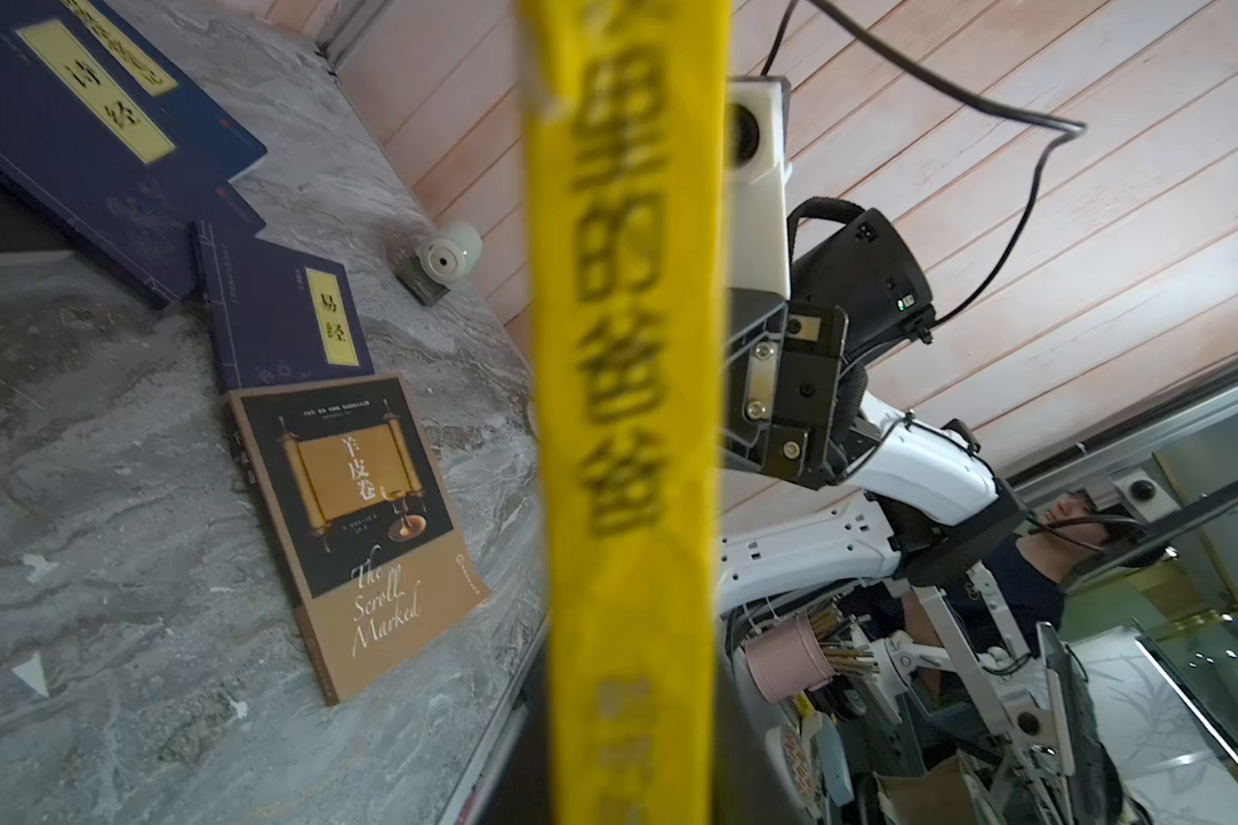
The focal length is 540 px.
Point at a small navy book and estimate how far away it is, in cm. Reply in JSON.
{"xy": [279, 295], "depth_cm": 44.5}
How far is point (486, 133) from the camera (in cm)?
76.9
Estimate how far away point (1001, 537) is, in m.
0.449
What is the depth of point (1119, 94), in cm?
60.7
